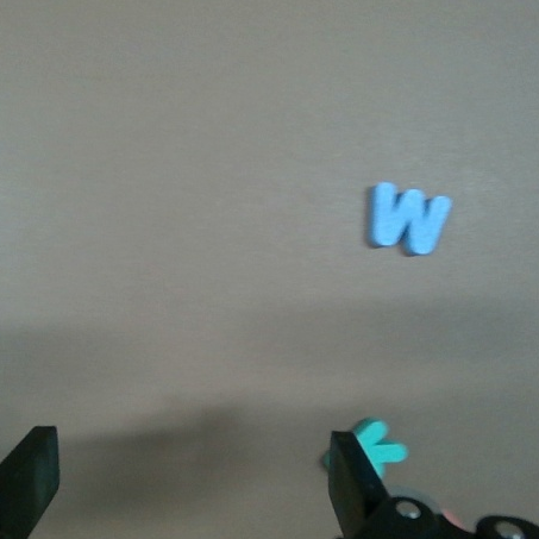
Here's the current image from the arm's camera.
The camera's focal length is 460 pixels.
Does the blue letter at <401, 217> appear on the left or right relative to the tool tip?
Right, I think.
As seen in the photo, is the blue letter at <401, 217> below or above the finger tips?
In the photo, the blue letter at <401, 217> is above the finger tips.
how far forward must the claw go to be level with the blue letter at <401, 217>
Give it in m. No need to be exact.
Looks like 0.07 meters.
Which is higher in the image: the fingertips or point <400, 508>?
In the image, the fingertips appear higher than point <400, 508>.
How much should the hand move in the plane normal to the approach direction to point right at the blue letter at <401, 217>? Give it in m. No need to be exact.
Go 0.10 meters right and 0.09 meters up.
